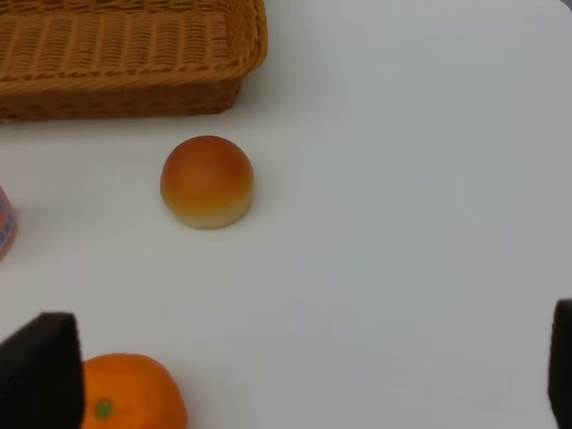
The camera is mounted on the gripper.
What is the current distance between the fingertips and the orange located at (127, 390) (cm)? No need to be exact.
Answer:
24
